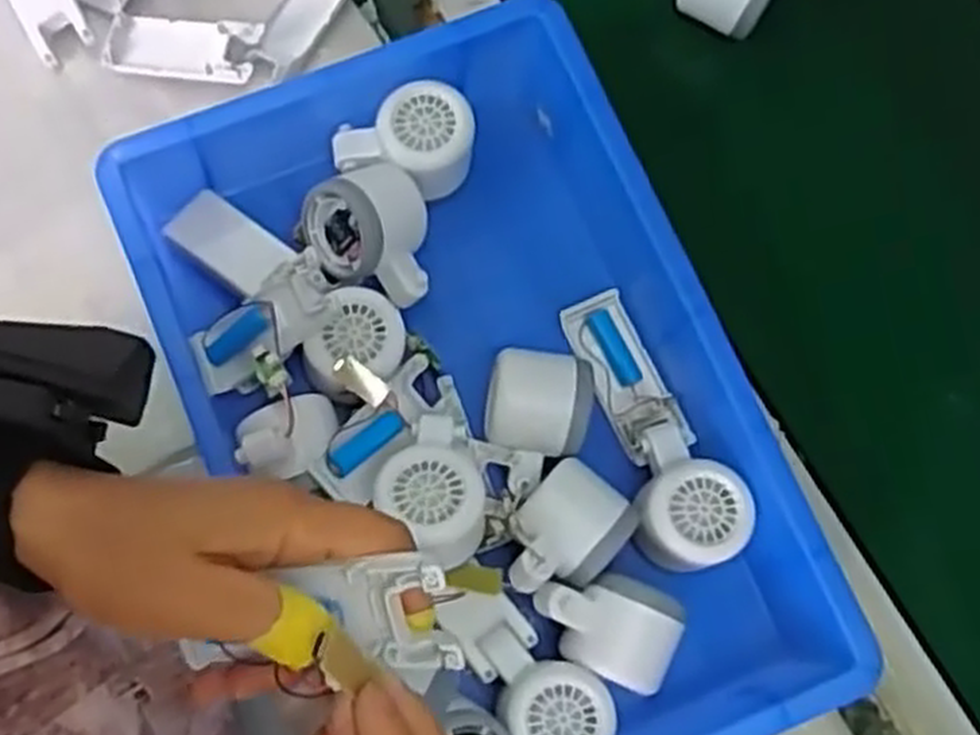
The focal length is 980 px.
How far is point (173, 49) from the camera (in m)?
0.628
